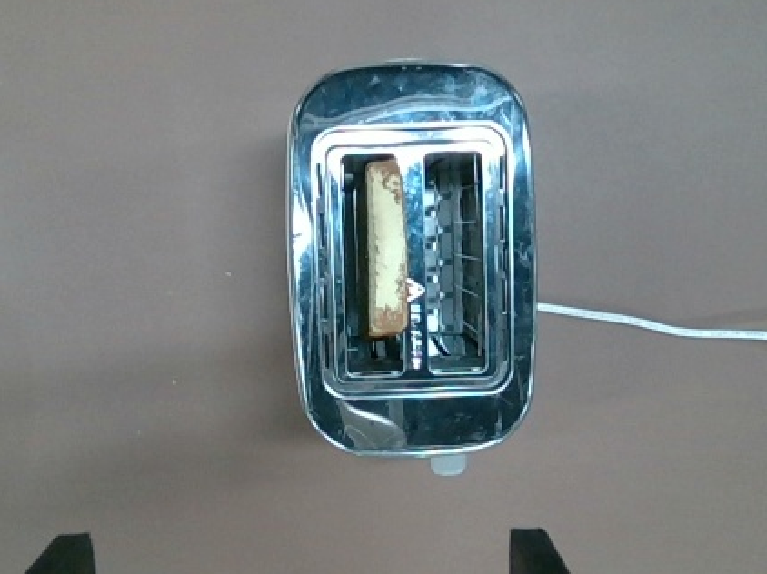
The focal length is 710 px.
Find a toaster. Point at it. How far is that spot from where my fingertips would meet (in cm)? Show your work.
Where the fingertips would meet: pixel (303, 544), depth ≈ 16.4 cm
Toaster: pixel (411, 195), depth ≈ 43.8 cm
Ahead = object depth - fingertip depth = 43.8 - 16.4 = 27.4 cm
Right of the fingertips ≈ 4.9 cm
Down from the fingertips ≈ -11.8 cm
Straight-line distance = √(ahead² + right² + down²) = √(27.4² + 4.9² + (-11.8)²) = 30.2 cm
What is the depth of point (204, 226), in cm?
62.0
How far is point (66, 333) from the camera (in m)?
0.630
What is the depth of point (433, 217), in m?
0.527
